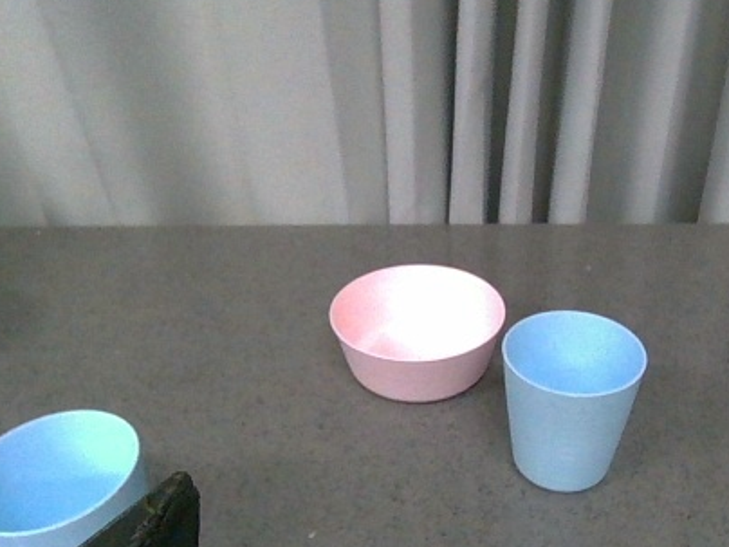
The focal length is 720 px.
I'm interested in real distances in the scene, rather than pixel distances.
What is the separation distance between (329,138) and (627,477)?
42.2cm

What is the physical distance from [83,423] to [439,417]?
211mm

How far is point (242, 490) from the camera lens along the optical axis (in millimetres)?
418

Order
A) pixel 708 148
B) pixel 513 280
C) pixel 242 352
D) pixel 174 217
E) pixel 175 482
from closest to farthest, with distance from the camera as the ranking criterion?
pixel 175 482 → pixel 242 352 → pixel 513 280 → pixel 708 148 → pixel 174 217

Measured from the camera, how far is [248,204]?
29.65 inches

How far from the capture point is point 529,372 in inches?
16.28

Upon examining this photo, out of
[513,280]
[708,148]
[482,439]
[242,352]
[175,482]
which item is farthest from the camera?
[708,148]

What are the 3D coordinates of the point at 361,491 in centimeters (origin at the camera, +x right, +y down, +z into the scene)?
(-0.2, 12.6, 41.0)

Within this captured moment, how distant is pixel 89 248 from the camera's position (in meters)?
0.71

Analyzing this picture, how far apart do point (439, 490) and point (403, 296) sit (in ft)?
0.58

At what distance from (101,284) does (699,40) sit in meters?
0.57

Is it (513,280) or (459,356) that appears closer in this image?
(459,356)

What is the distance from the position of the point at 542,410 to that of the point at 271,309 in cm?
28.8

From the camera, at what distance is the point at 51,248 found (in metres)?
0.72

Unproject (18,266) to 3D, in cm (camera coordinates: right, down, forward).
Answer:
(-31.3, -0.5, 68.5)

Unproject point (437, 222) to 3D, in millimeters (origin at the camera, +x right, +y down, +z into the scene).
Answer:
(74, -50, 728)

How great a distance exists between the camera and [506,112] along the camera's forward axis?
0.66 meters

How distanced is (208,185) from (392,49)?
0.24 meters

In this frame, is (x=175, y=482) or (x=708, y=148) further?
(x=708, y=148)

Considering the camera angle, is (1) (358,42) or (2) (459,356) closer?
(2) (459,356)

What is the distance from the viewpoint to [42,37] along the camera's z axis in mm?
673

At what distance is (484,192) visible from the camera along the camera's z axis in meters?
0.70

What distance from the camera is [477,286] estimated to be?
0.52 metres
